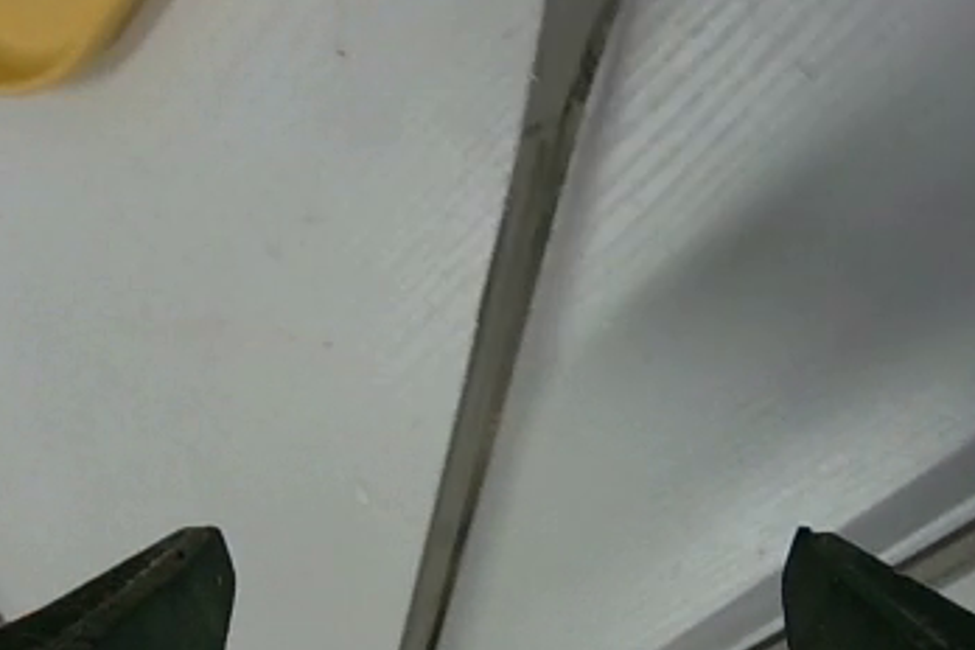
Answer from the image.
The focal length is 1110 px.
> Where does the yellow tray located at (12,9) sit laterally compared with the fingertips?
left: 0.111 m
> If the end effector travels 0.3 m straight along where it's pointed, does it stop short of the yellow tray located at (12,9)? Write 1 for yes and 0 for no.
0
